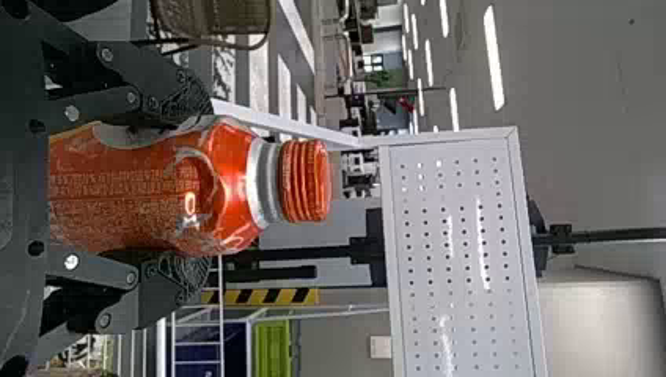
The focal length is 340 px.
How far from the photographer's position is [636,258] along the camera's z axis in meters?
1.948

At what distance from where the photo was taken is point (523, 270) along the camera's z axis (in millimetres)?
443

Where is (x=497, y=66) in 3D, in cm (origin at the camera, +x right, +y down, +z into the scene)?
(190.4, -140.0, 392.6)

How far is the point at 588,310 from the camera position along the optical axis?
185.4 centimetres

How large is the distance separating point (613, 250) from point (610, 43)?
1.309 m

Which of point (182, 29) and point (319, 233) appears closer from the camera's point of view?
point (182, 29)

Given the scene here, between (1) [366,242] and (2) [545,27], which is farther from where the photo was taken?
(2) [545,27]

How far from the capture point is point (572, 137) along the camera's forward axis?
254.9 cm

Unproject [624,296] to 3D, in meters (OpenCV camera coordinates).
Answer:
(1.585, 0.594, 1.834)

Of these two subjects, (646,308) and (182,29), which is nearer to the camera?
(182,29)

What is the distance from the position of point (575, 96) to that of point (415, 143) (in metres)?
2.686

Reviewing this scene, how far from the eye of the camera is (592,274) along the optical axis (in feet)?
6.952

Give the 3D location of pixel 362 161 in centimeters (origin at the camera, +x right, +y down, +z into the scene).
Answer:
(71.1, -64.4, 840.2)

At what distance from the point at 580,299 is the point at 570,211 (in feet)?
3.145

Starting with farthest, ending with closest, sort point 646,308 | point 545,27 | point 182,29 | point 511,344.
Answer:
point 545,27, point 646,308, point 182,29, point 511,344

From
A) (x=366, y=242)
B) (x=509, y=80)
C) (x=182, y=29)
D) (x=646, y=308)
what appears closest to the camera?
(x=366, y=242)

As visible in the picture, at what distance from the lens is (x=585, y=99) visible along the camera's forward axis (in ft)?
7.813

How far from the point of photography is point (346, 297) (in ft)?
6.995

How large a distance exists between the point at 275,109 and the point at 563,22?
2.941 meters

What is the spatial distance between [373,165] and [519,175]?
7938mm

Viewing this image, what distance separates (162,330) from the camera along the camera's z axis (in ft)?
1.695

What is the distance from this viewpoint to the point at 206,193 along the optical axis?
4.82 inches

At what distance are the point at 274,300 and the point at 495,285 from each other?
72.61 inches
